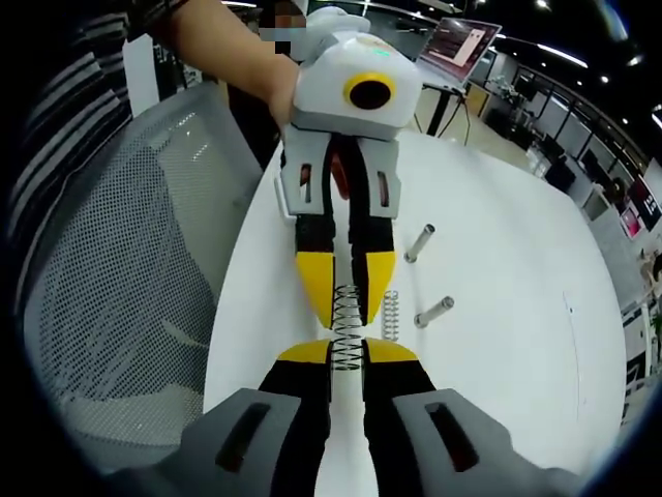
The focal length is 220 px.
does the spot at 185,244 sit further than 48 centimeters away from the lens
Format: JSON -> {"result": false}
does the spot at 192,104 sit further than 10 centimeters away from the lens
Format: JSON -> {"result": true}
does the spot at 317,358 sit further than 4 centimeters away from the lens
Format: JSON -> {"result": true}
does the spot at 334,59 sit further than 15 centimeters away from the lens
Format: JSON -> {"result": false}
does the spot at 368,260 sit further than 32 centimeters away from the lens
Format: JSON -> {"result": false}
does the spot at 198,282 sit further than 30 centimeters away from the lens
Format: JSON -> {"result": false}
